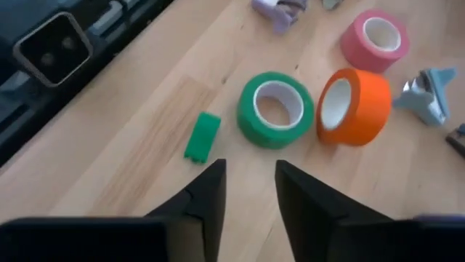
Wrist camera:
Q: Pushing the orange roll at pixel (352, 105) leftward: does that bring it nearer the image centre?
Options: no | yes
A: yes
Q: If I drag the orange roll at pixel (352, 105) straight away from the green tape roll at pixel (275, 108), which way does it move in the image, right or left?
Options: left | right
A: right
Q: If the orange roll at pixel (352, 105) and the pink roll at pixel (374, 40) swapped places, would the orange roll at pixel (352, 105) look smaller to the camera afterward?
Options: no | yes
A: yes
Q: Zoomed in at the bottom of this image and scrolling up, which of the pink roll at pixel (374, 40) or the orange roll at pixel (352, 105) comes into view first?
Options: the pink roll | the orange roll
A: the orange roll
